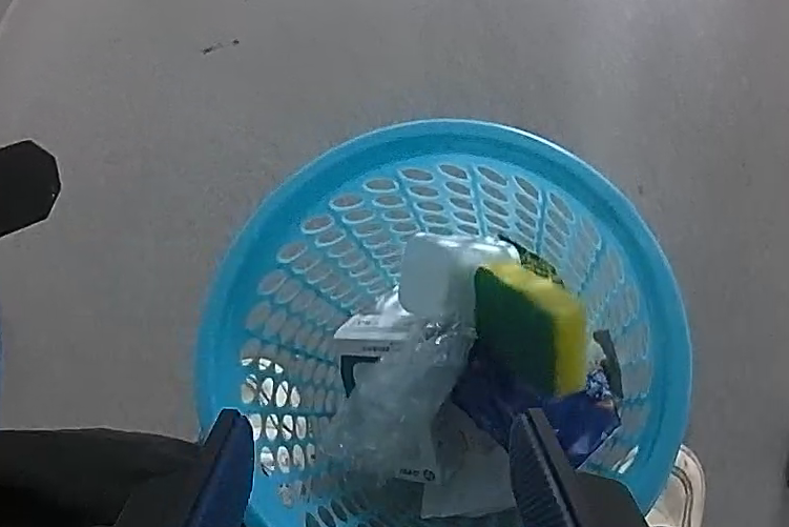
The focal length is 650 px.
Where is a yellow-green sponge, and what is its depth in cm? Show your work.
Location: (533, 321)
Endpoints: (532, 271), (532, 386)
Span in the image = 386 − 271 = 115 px
True span ≈ 6.0 cm
Depth = focal length × true span / span in the image = 650 × 6.0 / 115 = 33.9 cm
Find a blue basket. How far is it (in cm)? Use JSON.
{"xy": [317, 255], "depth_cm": 40.4}
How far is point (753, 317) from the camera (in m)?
0.500
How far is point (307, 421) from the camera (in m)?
0.424
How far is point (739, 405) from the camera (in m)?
0.484
